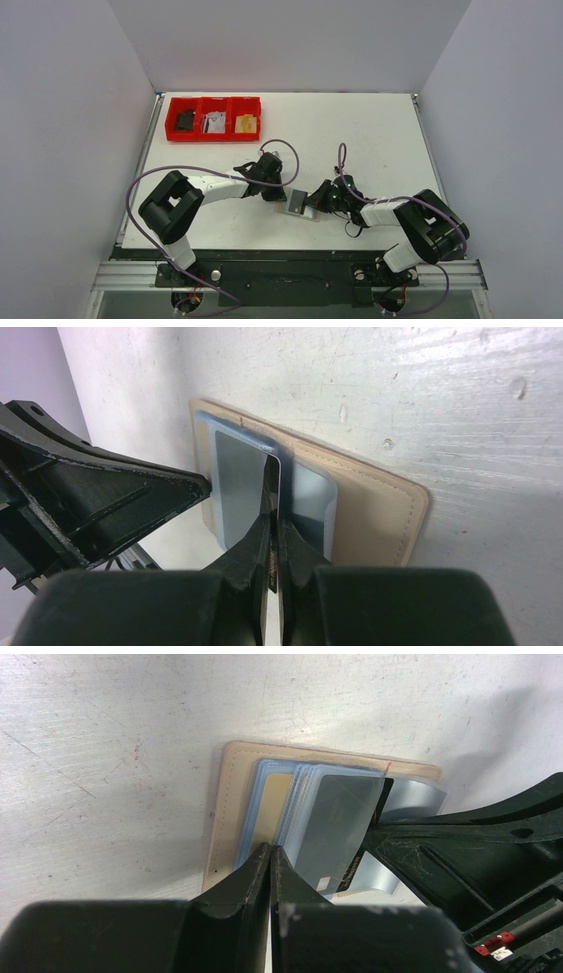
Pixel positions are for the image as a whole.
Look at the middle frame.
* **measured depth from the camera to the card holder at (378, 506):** 11.0 centimeters.
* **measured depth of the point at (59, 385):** 58.6 centimeters.
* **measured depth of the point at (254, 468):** 15.9 centimeters.
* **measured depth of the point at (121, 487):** 16.9 centimeters.
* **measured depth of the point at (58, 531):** 15.6 centimeters.
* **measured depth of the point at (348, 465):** 11.6 centimeters.
